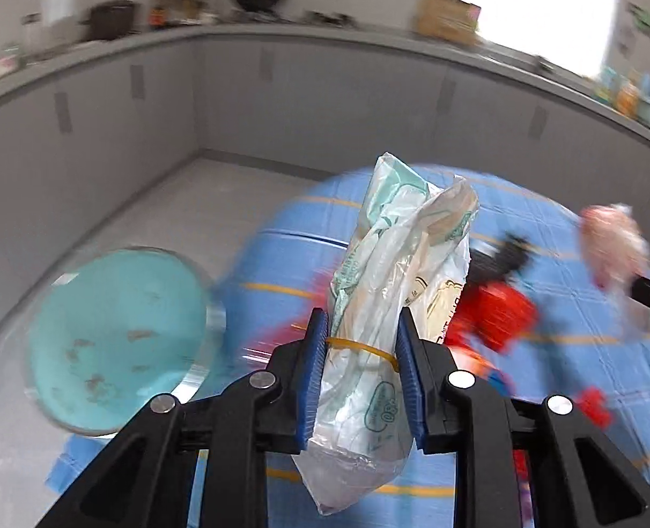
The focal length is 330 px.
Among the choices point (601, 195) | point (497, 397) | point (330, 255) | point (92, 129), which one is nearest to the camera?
point (497, 397)

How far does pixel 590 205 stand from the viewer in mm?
1242

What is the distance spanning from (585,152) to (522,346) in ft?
4.678

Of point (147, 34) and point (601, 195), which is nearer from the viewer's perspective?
point (147, 34)

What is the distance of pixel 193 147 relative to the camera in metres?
1.673

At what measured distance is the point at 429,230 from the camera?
0.371ft

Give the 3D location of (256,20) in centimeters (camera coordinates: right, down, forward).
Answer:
(-39.9, -125.1, 136.1)

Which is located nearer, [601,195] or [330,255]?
[330,255]

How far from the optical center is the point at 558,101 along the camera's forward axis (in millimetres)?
1023

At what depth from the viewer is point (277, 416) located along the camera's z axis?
0.232ft

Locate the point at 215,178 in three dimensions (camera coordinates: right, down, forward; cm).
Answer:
(-58.8, -44.2, 164.6)

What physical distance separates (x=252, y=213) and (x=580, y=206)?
1.597 m

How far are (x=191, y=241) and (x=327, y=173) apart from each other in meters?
0.750

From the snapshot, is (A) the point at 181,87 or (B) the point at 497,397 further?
(A) the point at 181,87

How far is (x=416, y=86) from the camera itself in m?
1.208

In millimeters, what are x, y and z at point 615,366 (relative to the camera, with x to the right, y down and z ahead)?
(298, 118, 235)

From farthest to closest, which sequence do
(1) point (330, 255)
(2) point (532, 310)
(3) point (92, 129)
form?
(3) point (92, 129) → (1) point (330, 255) → (2) point (532, 310)

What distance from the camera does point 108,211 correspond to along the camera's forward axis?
1209 millimetres

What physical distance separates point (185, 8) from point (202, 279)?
7.276 feet

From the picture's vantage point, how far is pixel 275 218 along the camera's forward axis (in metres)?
0.392

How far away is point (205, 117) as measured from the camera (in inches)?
63.00

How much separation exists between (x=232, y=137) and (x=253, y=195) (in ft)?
1.271

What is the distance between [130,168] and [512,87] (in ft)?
5.572
